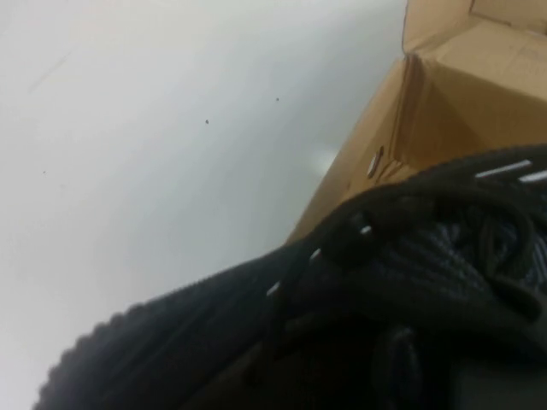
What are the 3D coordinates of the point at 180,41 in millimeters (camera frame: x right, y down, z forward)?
(-95, -189, 575)

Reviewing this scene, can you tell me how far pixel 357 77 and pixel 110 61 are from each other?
27.5 centimetres

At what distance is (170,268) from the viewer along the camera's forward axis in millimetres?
453

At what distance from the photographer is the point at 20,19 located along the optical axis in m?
0.64

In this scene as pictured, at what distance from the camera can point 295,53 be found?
1.776 feet

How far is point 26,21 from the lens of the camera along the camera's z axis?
0.63 meters

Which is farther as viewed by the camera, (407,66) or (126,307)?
(126,307)

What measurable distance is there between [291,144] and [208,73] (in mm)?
132

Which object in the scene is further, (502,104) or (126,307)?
(126,307)

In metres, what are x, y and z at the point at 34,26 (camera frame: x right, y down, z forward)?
(-0.279, -0.223, 0.624)

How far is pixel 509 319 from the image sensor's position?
0.09 meters

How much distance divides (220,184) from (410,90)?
0.20 m

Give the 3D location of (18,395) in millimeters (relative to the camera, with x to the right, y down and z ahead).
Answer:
(-202, 152, 423)

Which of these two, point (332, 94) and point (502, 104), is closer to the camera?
point (502, 104)

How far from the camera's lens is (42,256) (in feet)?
1.57

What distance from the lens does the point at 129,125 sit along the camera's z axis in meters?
0.53

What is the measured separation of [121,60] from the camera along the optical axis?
1.889 feet

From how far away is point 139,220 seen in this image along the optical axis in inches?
18.87

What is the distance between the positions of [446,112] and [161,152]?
0.27 metres

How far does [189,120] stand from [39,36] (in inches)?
9.48

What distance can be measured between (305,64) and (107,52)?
228 millimetres
